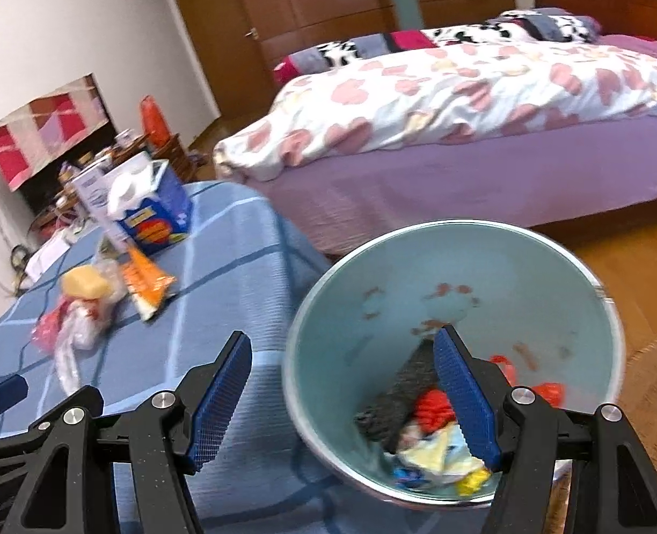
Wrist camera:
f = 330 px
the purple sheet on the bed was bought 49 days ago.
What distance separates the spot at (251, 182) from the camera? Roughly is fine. 79 cm.
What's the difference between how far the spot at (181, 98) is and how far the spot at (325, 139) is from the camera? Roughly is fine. 221 cm.
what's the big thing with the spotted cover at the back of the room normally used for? sleeping on
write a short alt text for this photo two black grippers with blue pads reach over a blue checked cloth and a bin of rubbish in a bedroom.
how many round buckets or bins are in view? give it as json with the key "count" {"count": 1}
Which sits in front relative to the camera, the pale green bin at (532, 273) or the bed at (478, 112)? The pale green bin.
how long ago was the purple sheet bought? 49 days ago
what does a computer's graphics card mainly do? renders images for the display
